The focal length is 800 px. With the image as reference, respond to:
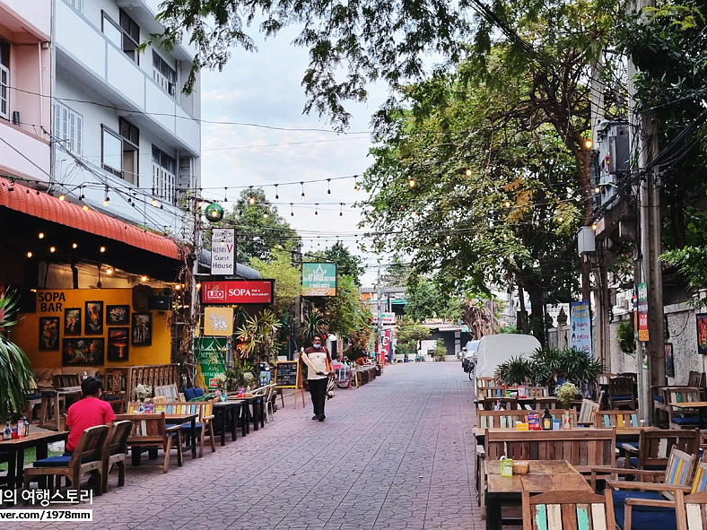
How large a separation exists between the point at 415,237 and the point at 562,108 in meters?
5.49

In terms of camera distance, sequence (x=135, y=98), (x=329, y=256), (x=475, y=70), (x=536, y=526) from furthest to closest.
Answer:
1. (x=329, y=256)
2. (x=135, y=98)
3. (x=475, y=70)
4. (x=536, y=526)

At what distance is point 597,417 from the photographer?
9.31m

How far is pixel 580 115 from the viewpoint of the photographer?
20.1 m

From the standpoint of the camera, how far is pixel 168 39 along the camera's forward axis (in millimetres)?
8368

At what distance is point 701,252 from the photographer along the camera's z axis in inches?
377

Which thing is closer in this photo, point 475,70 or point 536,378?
point 475,70

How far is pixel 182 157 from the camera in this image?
89.1ft

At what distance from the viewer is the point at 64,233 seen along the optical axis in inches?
625

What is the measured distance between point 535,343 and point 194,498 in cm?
1515

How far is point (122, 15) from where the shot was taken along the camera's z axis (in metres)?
22.6

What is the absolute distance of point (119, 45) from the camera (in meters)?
22.0

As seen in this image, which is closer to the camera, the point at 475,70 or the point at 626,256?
the point at 475,70

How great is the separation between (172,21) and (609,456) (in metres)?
6.37

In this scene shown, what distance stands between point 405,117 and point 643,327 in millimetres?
4854

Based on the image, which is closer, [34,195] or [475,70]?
[475,70]

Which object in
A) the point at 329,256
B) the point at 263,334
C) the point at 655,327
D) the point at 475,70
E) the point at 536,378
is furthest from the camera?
the point at 329,256

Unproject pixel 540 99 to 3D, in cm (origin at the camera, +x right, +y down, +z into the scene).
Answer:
(468, -413, 1988)

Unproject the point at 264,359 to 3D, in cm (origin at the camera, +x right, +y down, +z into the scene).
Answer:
(-313, 331, 2823)

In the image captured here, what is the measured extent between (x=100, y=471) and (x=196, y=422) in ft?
12.5

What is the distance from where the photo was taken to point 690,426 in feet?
40.6

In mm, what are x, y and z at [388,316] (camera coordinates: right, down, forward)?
(3318, 4898, 76617)

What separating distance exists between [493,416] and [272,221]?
40137mm
